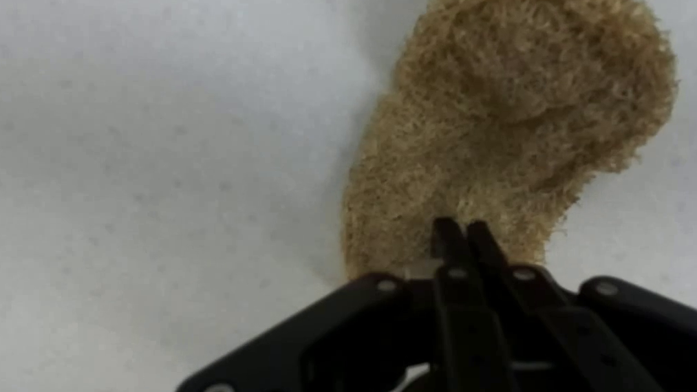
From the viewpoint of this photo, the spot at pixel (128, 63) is 0.17 metres away.
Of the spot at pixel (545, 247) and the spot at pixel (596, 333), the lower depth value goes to the spot at pixel (596, 333).
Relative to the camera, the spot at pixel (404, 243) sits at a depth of 0.17 metres.
